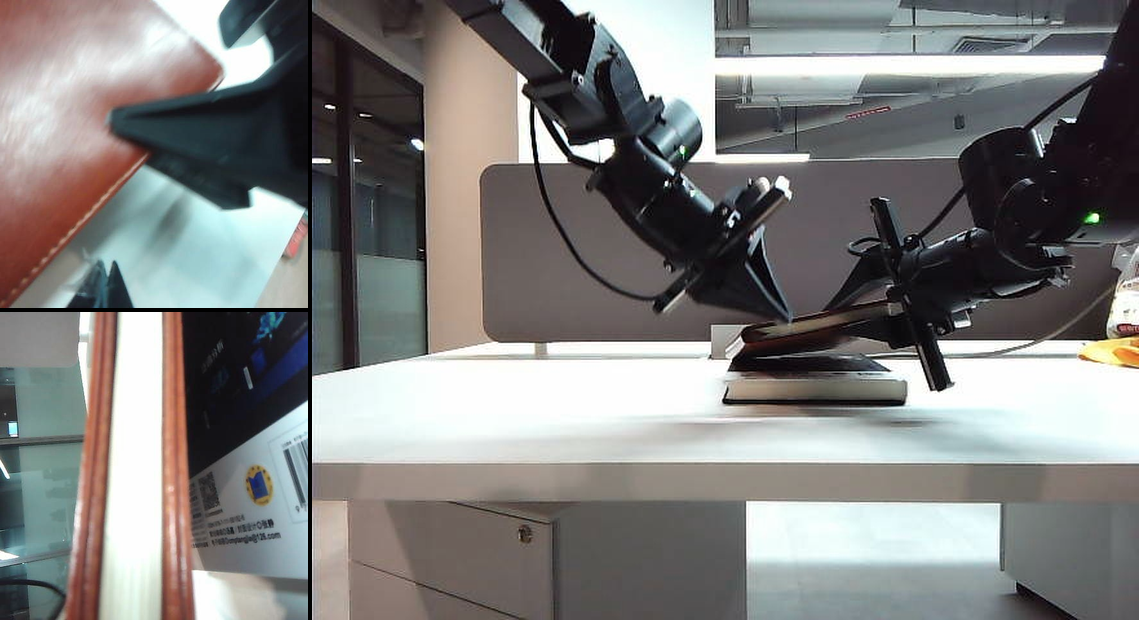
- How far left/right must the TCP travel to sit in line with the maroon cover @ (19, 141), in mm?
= left 34
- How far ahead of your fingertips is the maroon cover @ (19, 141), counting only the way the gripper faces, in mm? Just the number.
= 33
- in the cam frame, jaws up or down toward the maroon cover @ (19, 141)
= up
